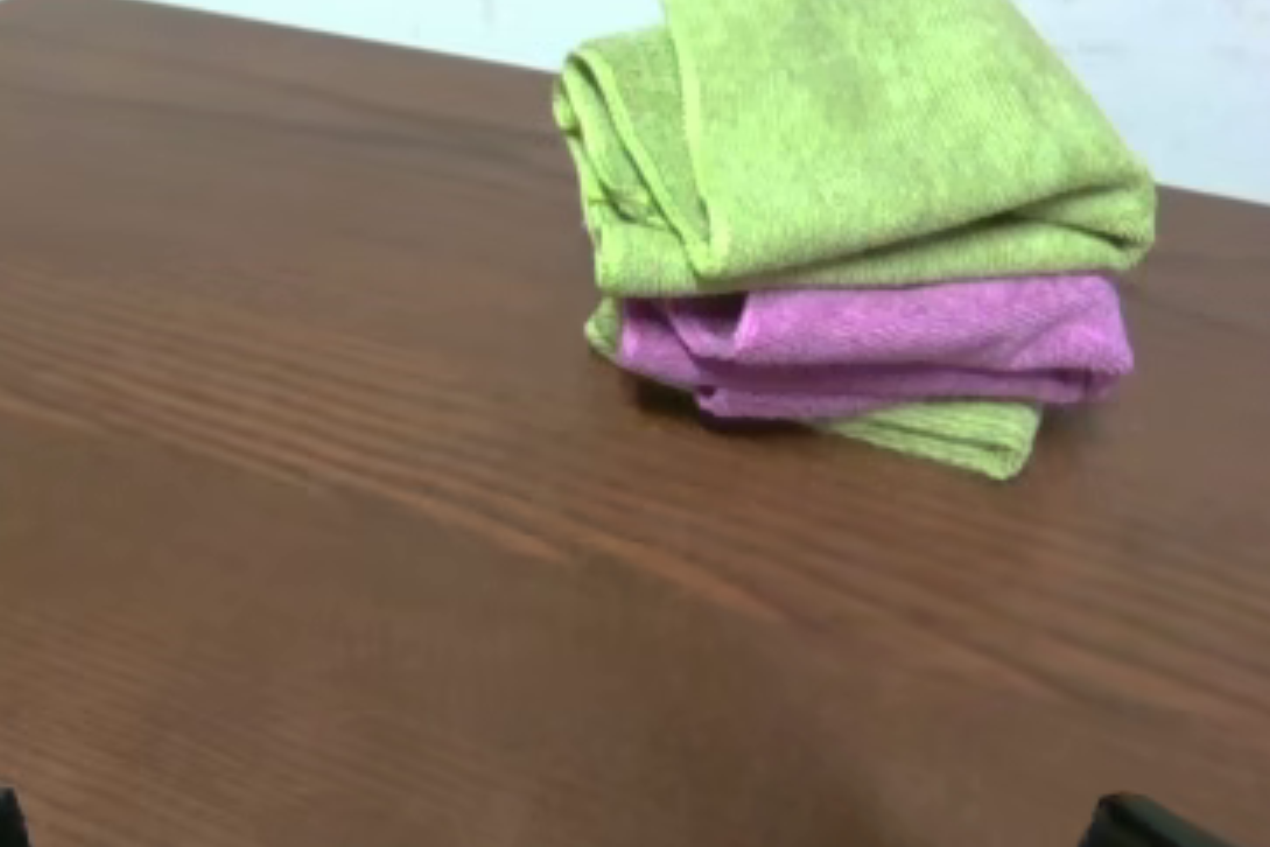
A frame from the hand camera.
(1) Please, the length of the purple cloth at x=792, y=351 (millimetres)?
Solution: 149
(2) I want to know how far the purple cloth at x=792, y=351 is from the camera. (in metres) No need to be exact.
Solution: 0.32
